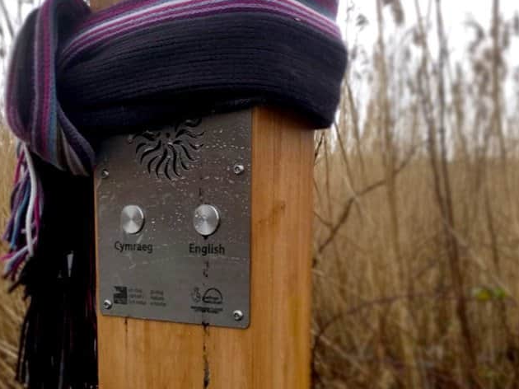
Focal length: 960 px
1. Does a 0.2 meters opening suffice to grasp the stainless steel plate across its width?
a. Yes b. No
a
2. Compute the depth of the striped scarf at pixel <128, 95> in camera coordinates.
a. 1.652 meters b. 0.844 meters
b
